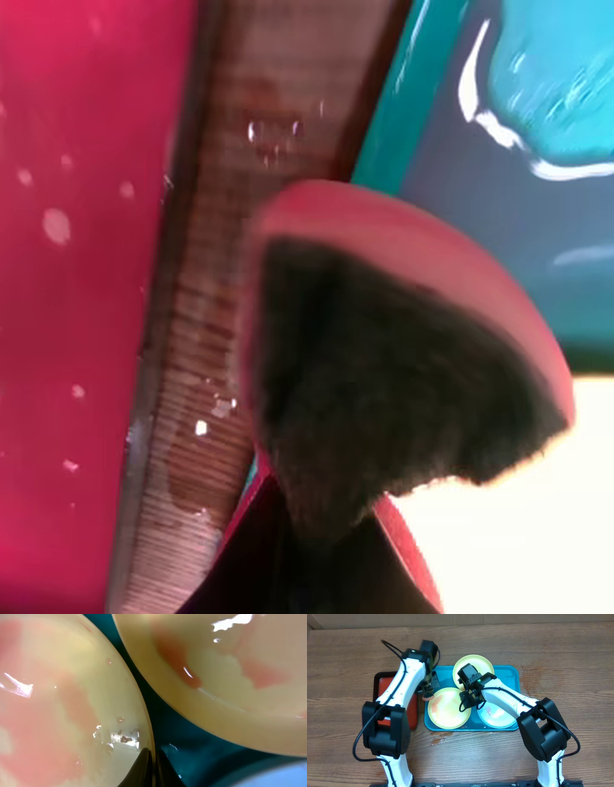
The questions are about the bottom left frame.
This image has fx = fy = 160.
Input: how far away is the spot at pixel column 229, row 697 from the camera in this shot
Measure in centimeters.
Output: approximately 9.2 cm
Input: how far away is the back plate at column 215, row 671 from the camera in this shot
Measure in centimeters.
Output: approximately 9.0 cm
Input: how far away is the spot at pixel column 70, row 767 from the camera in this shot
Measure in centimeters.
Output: approximately 11.9 cm
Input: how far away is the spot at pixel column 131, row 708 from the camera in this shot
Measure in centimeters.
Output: approximately 10.3 cm
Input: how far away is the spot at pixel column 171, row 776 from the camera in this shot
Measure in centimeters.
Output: approximately 6.0 cm
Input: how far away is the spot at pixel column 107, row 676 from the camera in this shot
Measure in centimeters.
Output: approximately 10.2 cm
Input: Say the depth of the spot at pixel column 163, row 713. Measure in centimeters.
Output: approximately 10.3 cm
